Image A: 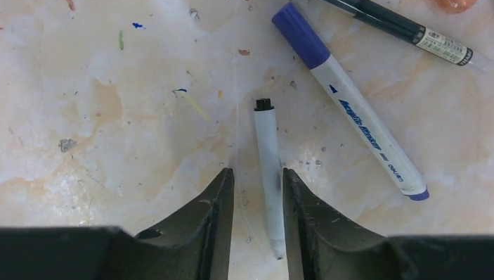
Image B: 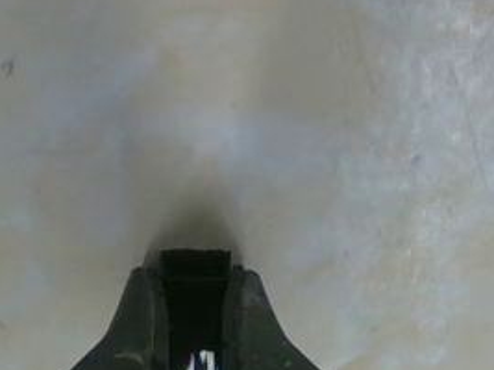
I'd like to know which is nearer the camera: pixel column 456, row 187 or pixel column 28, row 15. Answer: Pixel column 28, row 15.
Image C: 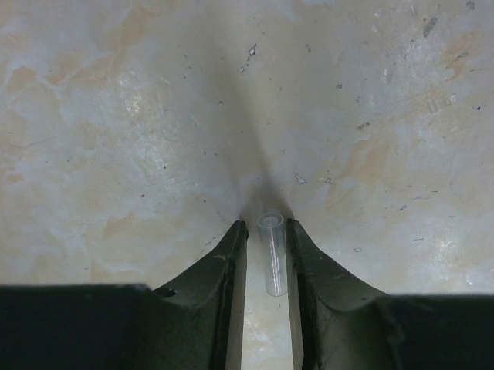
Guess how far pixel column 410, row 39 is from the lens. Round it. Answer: Approx. 11 cm.
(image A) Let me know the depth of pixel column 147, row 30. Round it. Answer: Approx. 14 cm.
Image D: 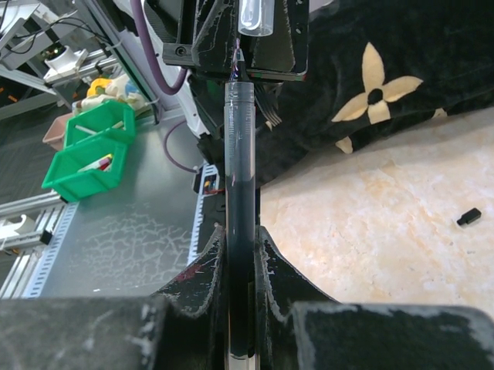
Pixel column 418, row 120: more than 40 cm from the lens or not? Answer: Yes.
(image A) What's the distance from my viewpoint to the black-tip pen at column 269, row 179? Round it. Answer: Approx. 16 cm.
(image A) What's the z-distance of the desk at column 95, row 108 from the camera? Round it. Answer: Approx. 14 cm.
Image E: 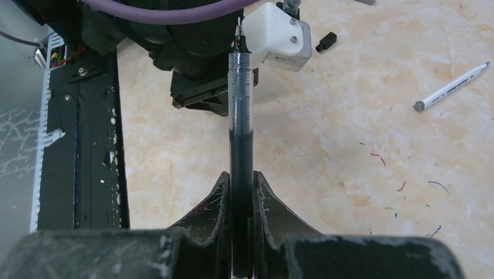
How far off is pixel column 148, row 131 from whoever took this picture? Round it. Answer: Approx. 40 cm.
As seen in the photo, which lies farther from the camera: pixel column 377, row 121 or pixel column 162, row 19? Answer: Pixel column 377, row 121.
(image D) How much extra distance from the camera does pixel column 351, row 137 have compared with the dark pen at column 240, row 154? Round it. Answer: Approx. 51 cm.
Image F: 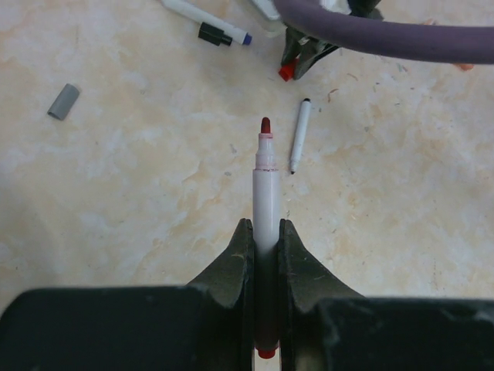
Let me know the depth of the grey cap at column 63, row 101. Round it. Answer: Approx. 29 cm.
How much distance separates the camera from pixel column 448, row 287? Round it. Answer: Approx. 34 cm.
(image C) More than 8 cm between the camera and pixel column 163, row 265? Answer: Yes.
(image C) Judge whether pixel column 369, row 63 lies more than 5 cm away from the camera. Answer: Yes.
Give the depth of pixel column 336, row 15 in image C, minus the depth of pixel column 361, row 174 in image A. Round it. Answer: -5 cm.
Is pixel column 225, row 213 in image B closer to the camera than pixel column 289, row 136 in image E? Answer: Yes.
